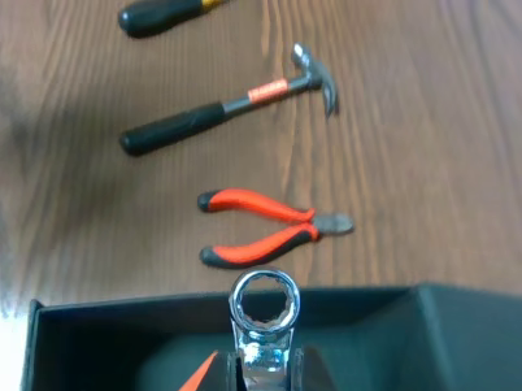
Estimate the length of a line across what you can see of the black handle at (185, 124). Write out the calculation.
Actual size: about 8.0 cm
Endpoints: (122, 146), (223, 112)
Size in pixels = sqrt((223 - 122)^2 + (146 - 112)^2) = 107 px
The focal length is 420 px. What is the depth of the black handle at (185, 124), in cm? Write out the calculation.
Distance = focal length * actual size / size in pixels = 420 * 8.0 / 107 = 31.4 cm
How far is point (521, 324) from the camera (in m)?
0.246
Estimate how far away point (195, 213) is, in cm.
29.3
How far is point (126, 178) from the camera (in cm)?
29.7
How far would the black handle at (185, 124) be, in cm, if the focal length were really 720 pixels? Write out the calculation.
Distance = focal length * actual size / size in pixels = 720 * 8.0 / 107 = 53.8 cm
